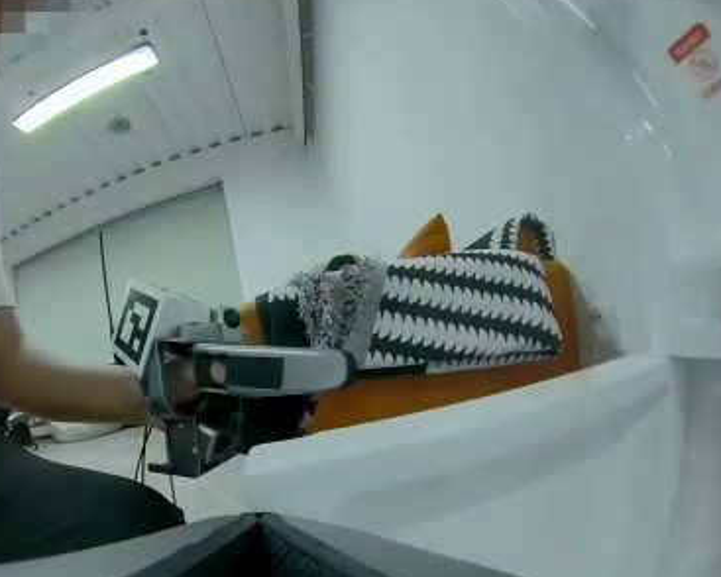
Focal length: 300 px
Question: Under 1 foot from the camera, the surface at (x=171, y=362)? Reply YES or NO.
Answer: YES

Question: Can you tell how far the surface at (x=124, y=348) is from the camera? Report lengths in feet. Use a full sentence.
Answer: In this image, the depth of the surface at (x=124, y=348) is roughly 0.6 feet.

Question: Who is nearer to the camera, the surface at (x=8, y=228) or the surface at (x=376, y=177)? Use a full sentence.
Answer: In the comparison between the surface at (x=8, y=228) and the surface at (x=376, y=177), the closer to the camera is the surface at (x=376, y=177).

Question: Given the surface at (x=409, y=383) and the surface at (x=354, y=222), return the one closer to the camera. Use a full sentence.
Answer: Comparing how far the surface at (x=409, y=383) and the surface at (x=354, y=222) are from the camera, the nearer is the surface at (x=409, y=383).

